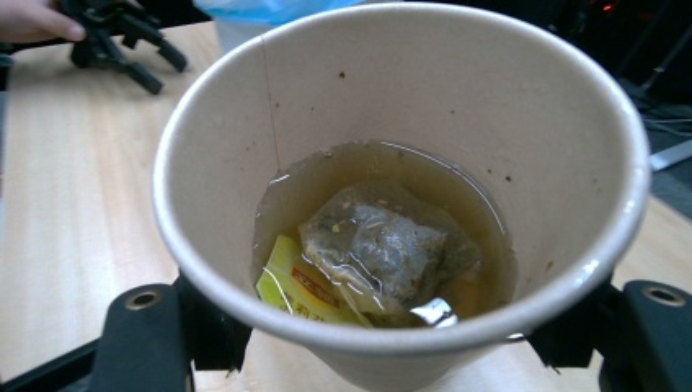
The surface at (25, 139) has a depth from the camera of 0.39 m.
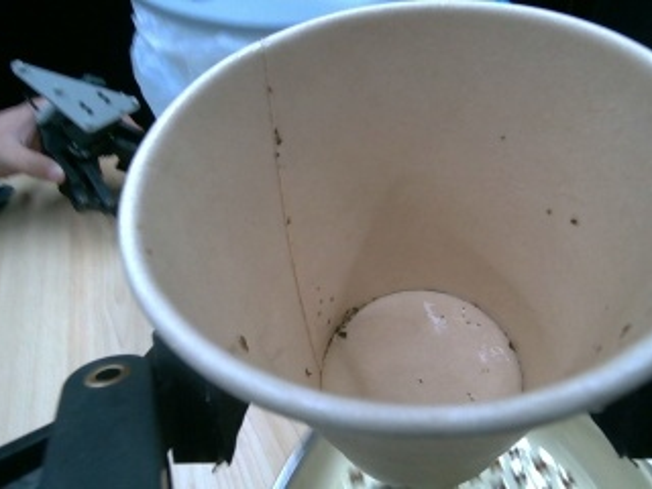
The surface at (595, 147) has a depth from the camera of 0.08 m.
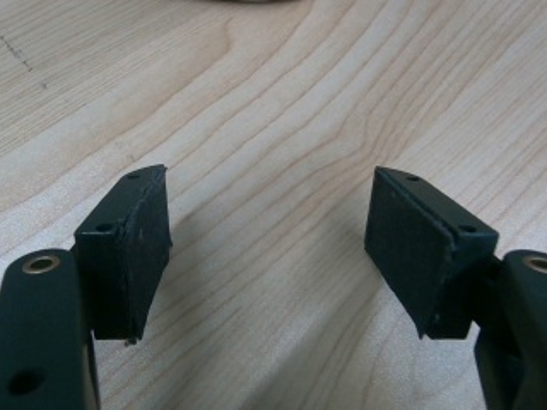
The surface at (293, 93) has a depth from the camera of 0.13 m.
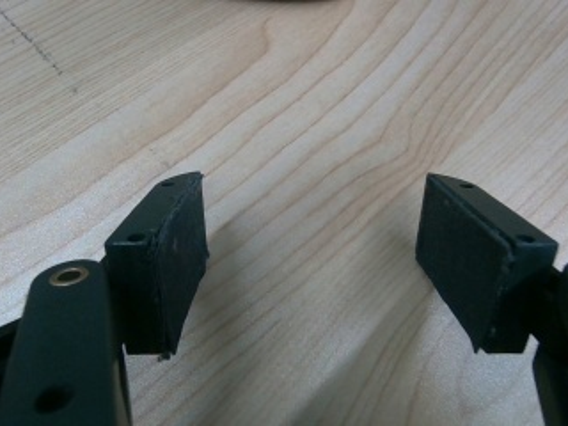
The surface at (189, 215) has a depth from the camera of 0.09 m.
